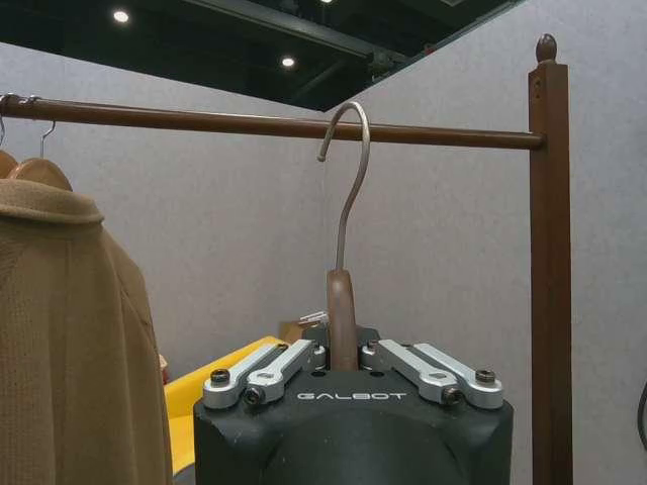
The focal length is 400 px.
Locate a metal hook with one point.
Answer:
[365,148]

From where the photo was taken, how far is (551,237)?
0.560 m

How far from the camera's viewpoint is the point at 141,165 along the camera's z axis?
2.175m

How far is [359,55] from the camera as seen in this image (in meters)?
4.478

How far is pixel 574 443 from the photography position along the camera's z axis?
132.8 centimetres

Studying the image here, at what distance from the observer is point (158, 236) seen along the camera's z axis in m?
2.217

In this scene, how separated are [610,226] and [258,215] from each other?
72.20 inches

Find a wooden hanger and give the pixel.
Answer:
(342, 303)

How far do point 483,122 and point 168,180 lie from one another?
1662mm

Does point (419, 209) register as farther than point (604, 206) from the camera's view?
Yes

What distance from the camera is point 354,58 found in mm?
4586

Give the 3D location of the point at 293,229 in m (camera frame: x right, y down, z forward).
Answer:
(-0.178, -0.103, 2.654)

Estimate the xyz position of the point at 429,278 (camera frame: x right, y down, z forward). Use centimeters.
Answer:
(52.4, 15.9, 191.3)

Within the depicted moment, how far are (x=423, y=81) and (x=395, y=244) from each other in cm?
83.3

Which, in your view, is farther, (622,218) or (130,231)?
(130,231)

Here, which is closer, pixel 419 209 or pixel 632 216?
pixel 632 216

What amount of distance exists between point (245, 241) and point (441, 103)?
4.496ft

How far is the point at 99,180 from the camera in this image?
206.9 cm

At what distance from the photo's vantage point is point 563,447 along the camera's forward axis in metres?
0.556
